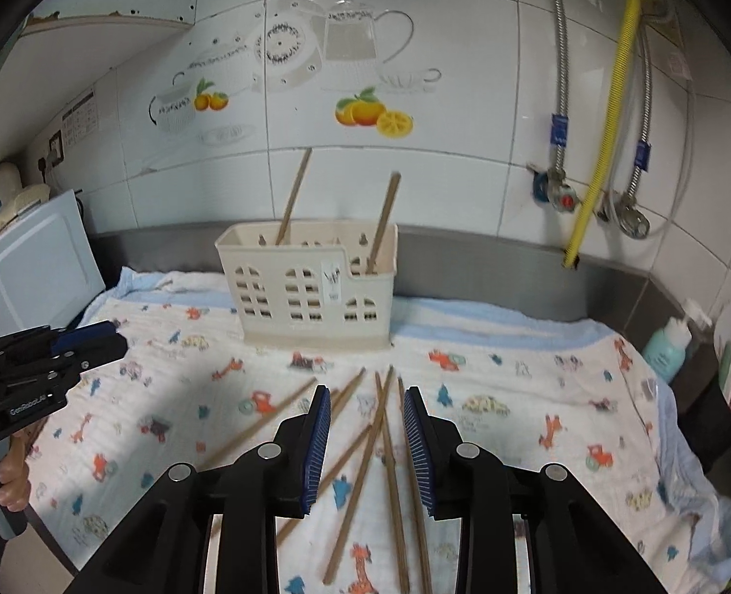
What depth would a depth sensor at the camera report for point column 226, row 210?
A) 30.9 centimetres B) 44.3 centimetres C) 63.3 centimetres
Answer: B
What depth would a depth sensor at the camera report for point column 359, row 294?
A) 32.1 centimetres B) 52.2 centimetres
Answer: A
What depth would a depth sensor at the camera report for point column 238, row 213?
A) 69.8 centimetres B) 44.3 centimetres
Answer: B
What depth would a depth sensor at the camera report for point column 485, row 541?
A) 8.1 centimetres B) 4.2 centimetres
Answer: B
